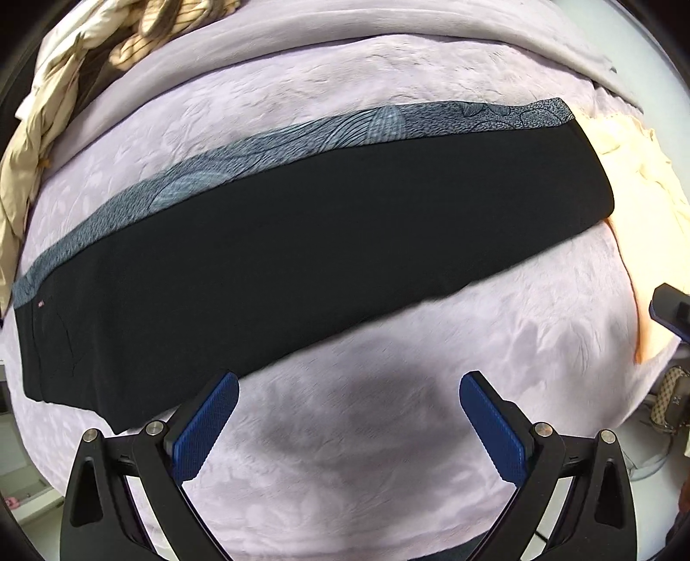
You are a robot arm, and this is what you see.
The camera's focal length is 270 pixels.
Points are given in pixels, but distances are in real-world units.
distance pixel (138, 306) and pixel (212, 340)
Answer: About 100mm.
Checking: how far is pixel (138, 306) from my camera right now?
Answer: About 212mm.
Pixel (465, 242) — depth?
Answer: About 227mm.
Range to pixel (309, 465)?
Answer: About 206mm.
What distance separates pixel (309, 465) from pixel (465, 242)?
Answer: About 252mm.
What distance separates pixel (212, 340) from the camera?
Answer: About 213mm.
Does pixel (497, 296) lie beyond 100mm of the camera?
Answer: Yes.
